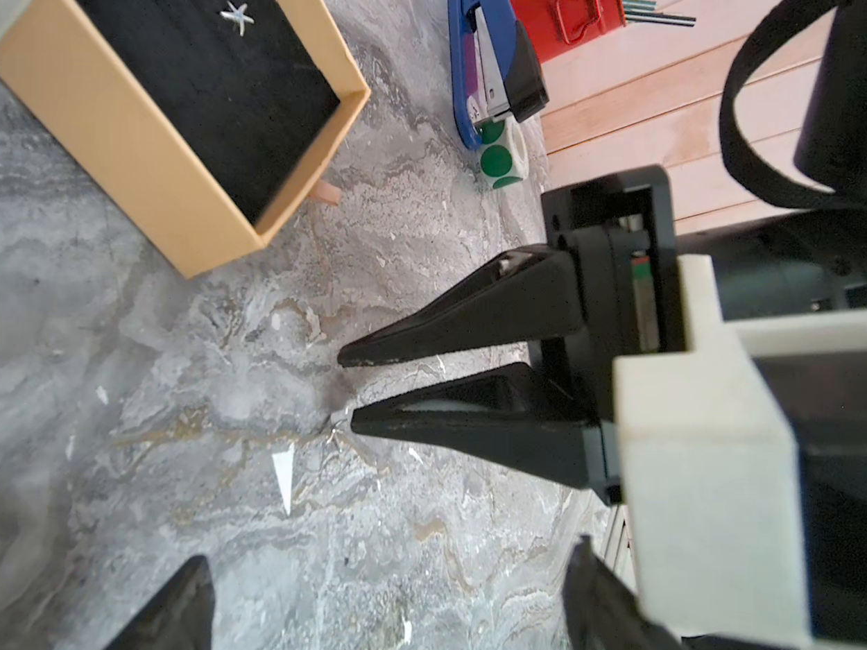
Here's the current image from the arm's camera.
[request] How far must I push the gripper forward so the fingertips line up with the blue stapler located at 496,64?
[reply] approx. 31.2 cm
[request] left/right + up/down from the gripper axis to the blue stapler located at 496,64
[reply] right: 7.8 cm and up: 8.0 cm
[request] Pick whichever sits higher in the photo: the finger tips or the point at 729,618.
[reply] the finger tips
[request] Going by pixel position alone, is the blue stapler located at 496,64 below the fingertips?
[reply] no
